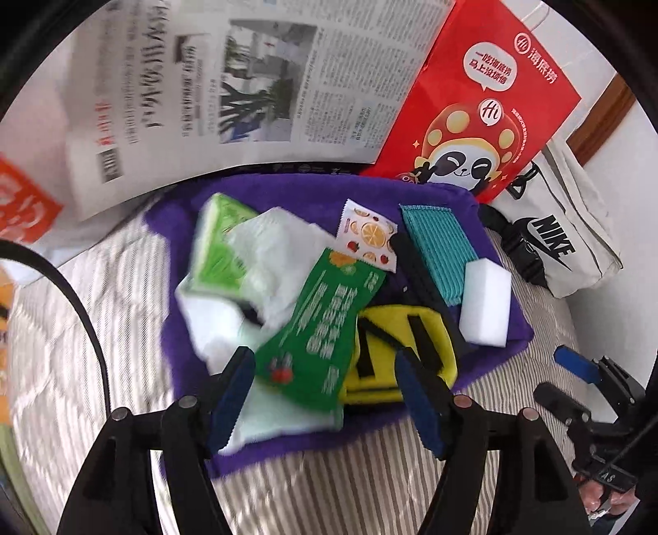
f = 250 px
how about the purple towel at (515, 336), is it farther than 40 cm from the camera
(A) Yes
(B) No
(B) No

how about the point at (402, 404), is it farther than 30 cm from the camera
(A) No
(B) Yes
(A) No

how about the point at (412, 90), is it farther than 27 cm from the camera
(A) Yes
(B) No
(B) No

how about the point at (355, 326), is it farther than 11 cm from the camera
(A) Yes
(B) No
(A) Yes

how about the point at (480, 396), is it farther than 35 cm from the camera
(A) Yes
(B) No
(B) No

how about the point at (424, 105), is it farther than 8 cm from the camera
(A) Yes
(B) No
(A) Yes

